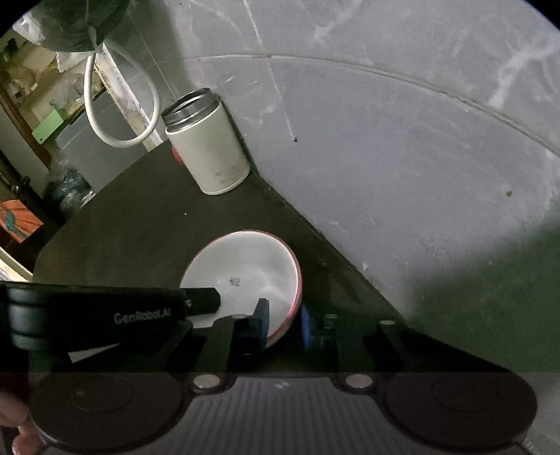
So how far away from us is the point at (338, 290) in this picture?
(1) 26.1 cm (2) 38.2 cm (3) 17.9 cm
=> (3) 17.9 cm
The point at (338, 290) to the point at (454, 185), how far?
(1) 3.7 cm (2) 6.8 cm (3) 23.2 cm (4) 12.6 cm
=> (4) 12.6 cm
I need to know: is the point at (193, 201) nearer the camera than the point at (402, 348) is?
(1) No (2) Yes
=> (1) No
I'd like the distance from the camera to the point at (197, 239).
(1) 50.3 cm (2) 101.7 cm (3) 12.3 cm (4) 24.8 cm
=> (4) 24.8 cm
